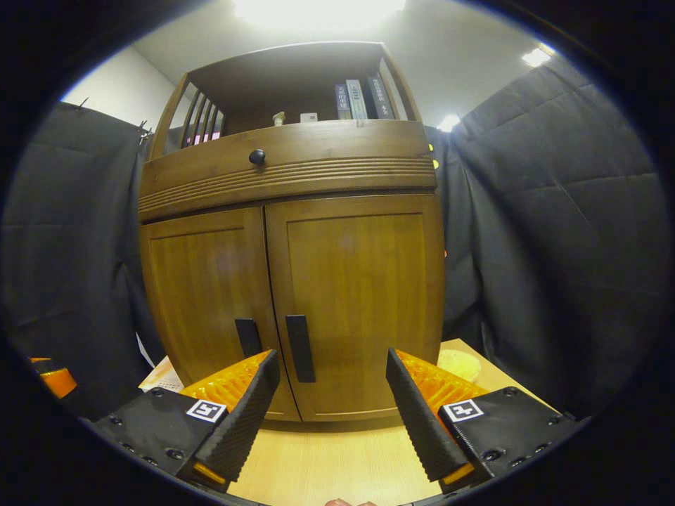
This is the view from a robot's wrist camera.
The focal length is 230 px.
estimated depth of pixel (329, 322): 332 mm.
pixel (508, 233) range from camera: 800 mm.
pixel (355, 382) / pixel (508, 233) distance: 939 mm.
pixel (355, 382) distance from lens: 344 mm.
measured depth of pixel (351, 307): 330 mm.
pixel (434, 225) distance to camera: 322 mm.
